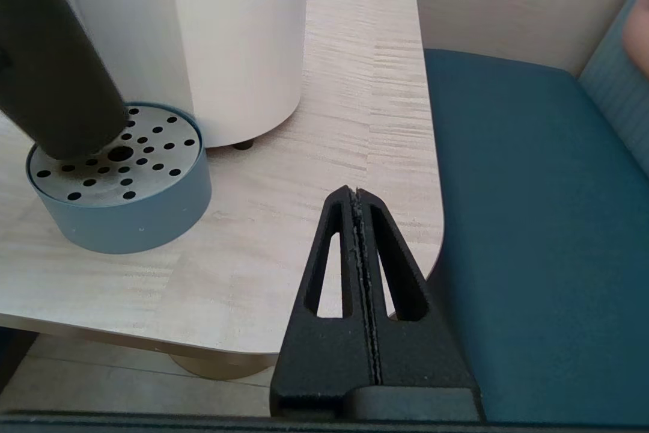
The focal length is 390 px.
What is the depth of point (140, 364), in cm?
102.7
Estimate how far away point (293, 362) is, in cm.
7.4
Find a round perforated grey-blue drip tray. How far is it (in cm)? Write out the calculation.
Pixel: (127, 194)
Opposite edges: (51, 215), (204, 150)
Apparent size = √((204 - 51)² + (215 - 150)²) = 166 px
Physical size ≈ 11.2 cm
Depth = focal length × physical size / apparent size = 390 × 11.2 / 166 = 26.3 cm
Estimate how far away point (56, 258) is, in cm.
27.7
